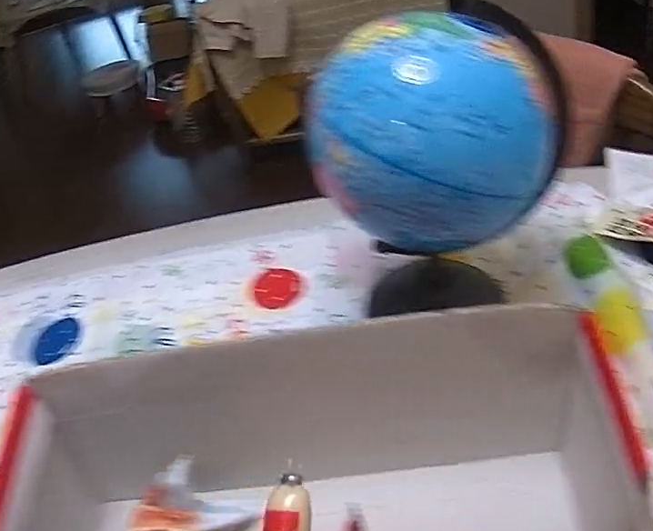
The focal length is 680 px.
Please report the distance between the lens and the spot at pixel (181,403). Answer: 13 inches
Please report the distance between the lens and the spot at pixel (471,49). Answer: 13 inches
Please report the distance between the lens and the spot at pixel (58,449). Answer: 13 inches
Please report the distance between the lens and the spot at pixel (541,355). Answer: 13 inches
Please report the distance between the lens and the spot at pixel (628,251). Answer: 19 inches
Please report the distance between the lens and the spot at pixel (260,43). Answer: 72 inches
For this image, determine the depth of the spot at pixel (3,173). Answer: 101 inches
